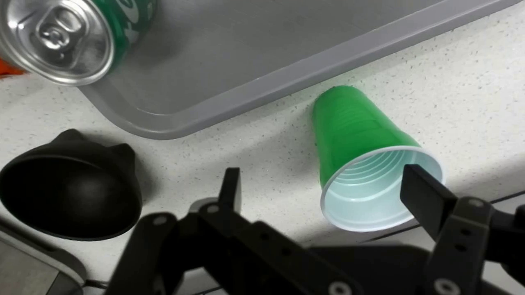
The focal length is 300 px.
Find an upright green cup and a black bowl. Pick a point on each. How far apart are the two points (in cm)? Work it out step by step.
Upright green cup: pixel (348, 122), depth ≈ 24.0 cm
Black bowl: pixel (69, 192), depth ≈ 32.6 cm
Gap in the image plane ≈ 28.9 cm
Depth gap = 32.6 − 24.0 = 8.6 cm
Total distance = √(gap in the image plane² + depth gap²) = √(28.9² + 8.6²) = 30.2 cm
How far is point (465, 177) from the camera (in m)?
0.397
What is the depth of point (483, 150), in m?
0.368
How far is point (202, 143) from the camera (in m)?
0.330
